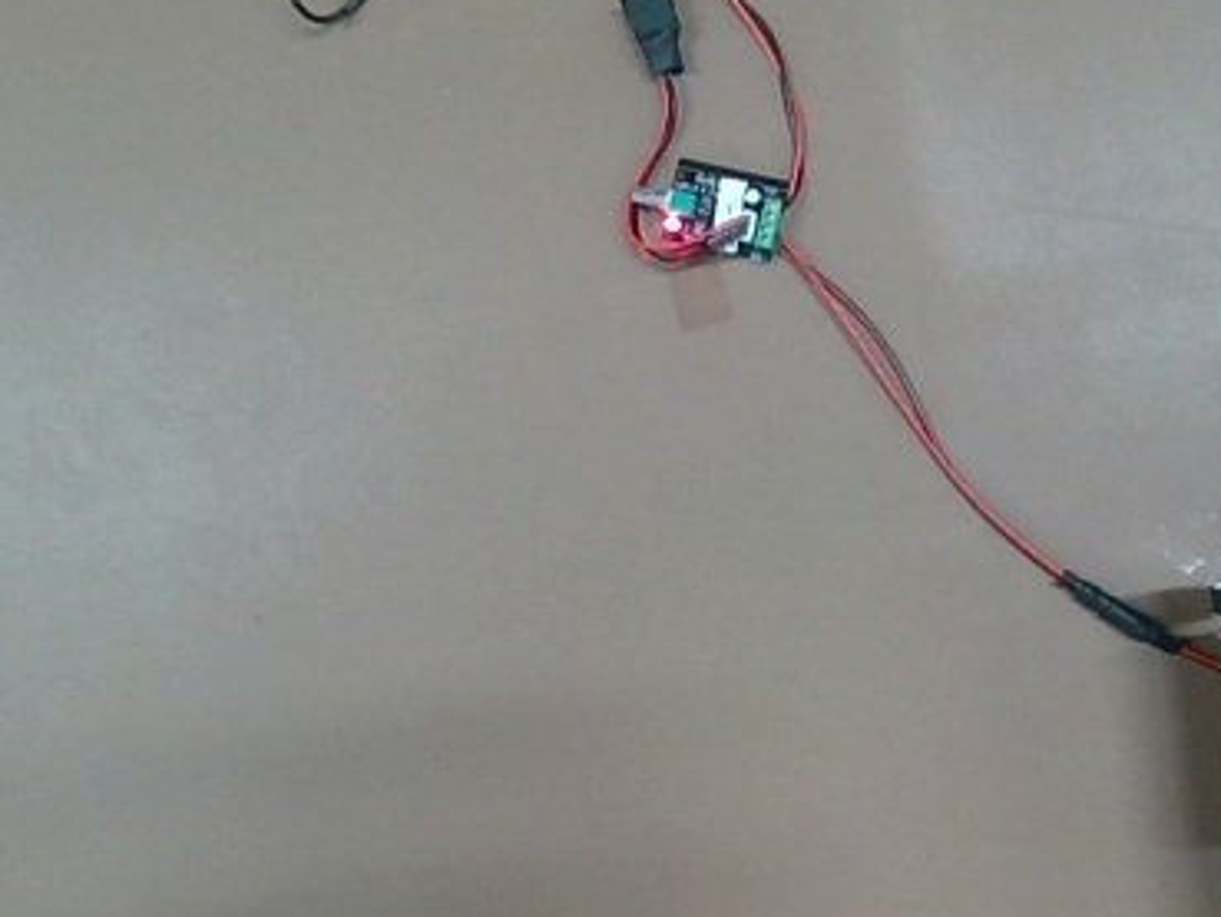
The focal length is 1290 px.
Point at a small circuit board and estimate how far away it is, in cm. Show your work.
Location: (729, 206)
Endpoints: (666, 197), (779, 223)
Size in pixels = sqrt((779 - 666)**2 + (223 - 197)**2) = 116 px
Actual size ~ 4.9 cm
Depth = focal length * actual size / size in pixels = 1290 * 4.9 / 116 = 54.5 cm
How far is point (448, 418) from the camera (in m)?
0.575
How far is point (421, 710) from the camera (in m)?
0.591
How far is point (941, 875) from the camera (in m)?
0.583
